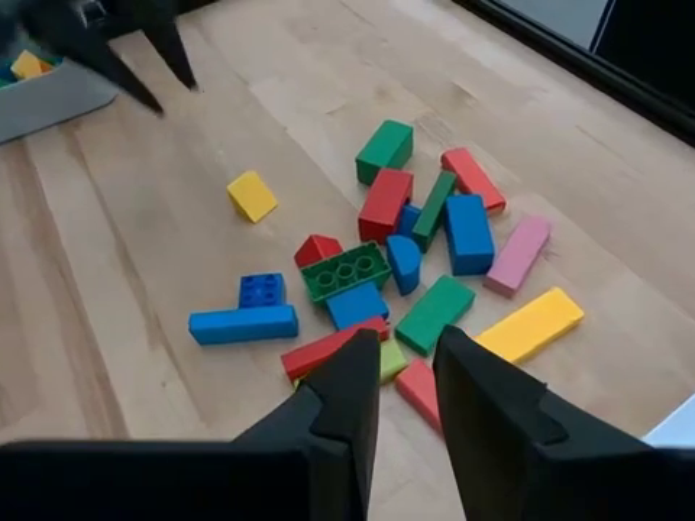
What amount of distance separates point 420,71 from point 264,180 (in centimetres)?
23.0

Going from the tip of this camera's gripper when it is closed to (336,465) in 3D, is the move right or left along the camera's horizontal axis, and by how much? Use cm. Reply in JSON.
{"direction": "left", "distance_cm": 1.6}

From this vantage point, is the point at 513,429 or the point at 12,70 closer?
the point at 513,429

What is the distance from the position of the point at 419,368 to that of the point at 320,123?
0.962ft

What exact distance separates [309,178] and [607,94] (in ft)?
1.078

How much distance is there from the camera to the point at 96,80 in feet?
1.693

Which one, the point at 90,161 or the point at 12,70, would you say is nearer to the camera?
the point at 90,161

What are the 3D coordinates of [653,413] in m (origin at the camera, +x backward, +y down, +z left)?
(-0.297, 0.101, -0.202)

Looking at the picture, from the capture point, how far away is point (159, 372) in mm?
348

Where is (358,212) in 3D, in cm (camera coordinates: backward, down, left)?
(-42.0, -4.3, -1.0)

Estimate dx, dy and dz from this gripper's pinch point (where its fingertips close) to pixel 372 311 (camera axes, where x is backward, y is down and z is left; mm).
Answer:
(-229, 18, -3)

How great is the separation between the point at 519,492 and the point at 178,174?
0.465 meters

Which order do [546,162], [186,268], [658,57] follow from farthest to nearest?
[658,57], [546,162], [186,268]

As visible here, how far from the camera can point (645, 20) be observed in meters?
1.428

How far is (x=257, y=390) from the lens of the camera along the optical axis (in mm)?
333

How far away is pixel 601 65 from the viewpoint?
1.600 feet

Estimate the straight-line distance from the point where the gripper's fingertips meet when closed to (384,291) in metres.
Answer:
0.261

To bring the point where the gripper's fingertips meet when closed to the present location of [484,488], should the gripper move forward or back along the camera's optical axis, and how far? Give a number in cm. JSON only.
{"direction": "back", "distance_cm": 3.5}

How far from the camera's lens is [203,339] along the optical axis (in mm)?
345

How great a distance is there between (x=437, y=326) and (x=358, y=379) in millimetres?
268

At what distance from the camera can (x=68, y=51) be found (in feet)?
0.995

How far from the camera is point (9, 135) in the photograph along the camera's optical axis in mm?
517

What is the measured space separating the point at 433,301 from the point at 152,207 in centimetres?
27.8

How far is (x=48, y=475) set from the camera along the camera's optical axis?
0.116ft

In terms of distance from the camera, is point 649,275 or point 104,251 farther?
point 104,251

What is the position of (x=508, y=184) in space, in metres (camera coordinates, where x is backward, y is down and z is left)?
(-0.424, -0.070, -0.149)

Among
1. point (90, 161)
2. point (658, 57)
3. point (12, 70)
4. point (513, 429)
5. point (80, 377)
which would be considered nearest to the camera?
point (513, 429)
